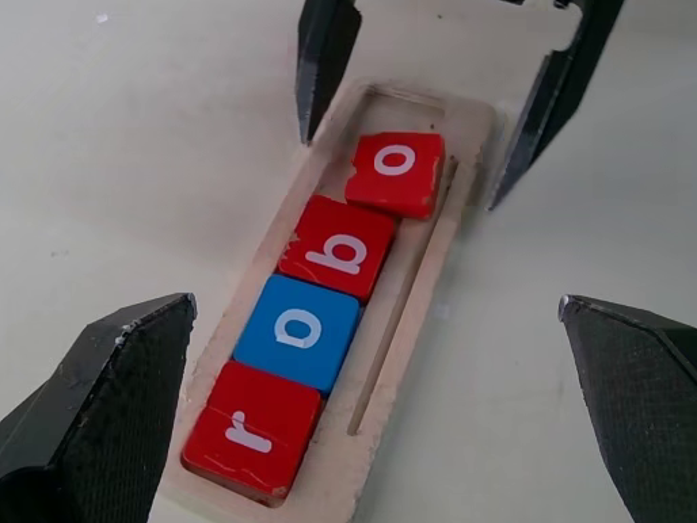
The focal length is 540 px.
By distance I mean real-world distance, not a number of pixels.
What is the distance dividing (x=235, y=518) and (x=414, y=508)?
0.160 feet

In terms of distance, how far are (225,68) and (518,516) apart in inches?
7.83

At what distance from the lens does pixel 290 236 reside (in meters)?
0.18

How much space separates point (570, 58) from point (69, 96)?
192mm

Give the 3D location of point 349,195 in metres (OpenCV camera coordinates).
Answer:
(0.000, -0.022, 0.182)

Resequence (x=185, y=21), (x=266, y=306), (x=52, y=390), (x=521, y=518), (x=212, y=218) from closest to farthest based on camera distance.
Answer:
(x=52, y=390) < (x=521, y=518) < (x=266, y=306) < (x=212, y=218) < (x=185, y=21)

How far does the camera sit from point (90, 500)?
62mm

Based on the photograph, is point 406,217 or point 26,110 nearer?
point 406,217

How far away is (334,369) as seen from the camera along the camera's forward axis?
0.512 feet

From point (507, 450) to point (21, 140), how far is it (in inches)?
8.32

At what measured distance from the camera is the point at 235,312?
6.69 inches

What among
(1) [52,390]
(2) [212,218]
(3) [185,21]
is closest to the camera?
(1) [52,390]

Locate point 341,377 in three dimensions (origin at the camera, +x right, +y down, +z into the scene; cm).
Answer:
(-0.2, 3.4, 15.9)

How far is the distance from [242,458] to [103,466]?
0.08 metres

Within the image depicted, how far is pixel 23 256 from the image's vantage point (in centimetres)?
18.3

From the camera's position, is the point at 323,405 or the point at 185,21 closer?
the point at 323,405

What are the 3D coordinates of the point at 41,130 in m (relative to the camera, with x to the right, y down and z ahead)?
(-0.124, -0.053, 0.212)

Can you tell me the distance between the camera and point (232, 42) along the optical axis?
0.24 m

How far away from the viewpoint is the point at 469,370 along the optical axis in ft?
0.54

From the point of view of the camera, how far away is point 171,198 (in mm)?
195

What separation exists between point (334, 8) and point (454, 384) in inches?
5.01

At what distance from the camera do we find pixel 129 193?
0.20 meters

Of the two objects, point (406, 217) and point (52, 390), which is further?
point (406, 217)
